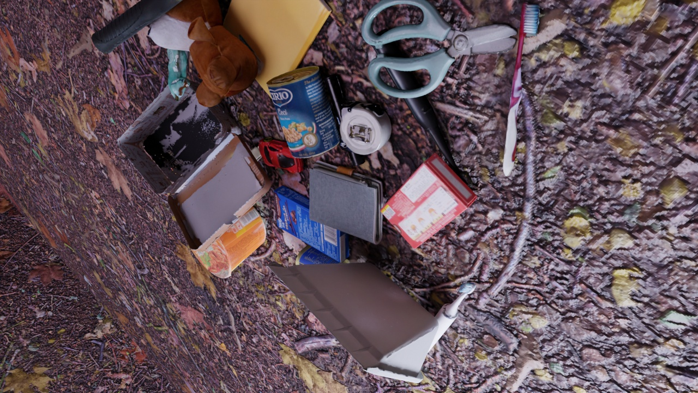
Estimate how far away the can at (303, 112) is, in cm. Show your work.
Edge pixels: (291, 70), (320, 154)
Real size ≈ 12.5 cm
Size in the image = √((320 − 291)² + (154 − 70)²) = 89 px
Focal length ≈ 500 px
Depth = focal length × real size / size in the image = 500 × 12.5 / 89 = 70.2 cm
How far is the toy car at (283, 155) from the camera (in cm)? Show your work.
Edge pixels: (258, 148), (303, 162)
Real size ≈ 8.0 cm
Size in the image = √((303 − 258)² + (162 − 148)²) = 47 px
Depth = focal length × real size / size in the image = 500 × 8.0 / 47 = 85.1 cm
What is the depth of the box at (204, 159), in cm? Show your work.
Edge pixels: (159, 93), (245, 214)
Real size ≈ 25.6 cm
Size in the image = √((245 − 159)² + (214 − 93)²) = 148 px
Depth = focal length × real size / size in the image = 500 × 25.6 / 148 = 86.5 cm
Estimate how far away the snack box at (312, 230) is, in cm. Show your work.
Edge pixels: (276, 202), (348, 243)
Real size ≈ 14.6 cm
Size in the image = √((348 − 276)² + (243 − 202)²) = 83 px
Depth = focal length × real size / size in the image = 500 × 14.6 / 83 = 88.0 cm
